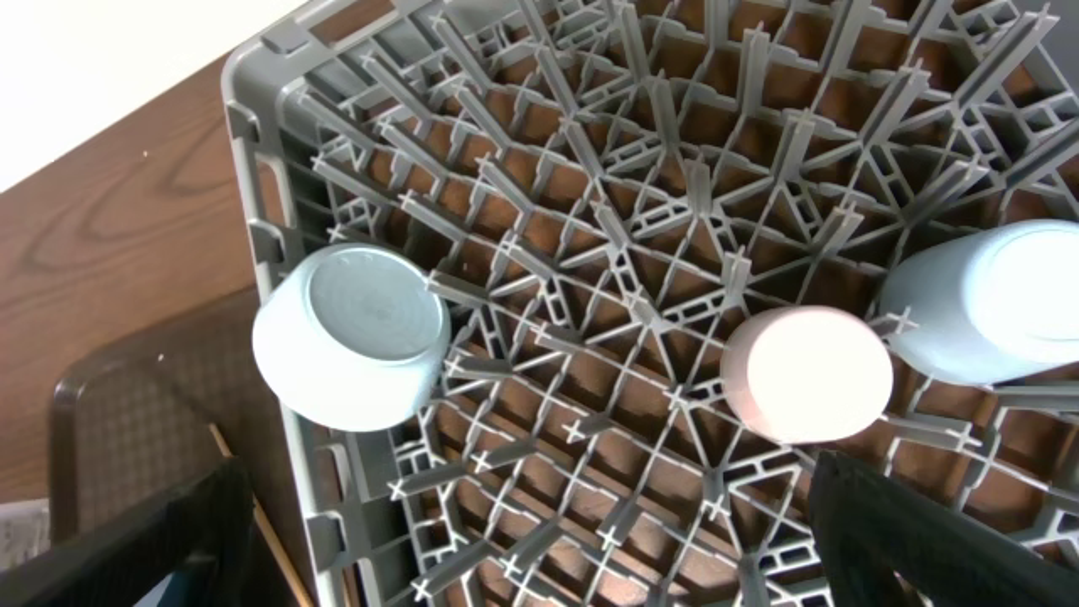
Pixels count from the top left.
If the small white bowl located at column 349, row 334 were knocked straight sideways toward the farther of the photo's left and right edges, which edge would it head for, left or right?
right
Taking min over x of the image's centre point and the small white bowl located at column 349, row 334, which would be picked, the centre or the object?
the object
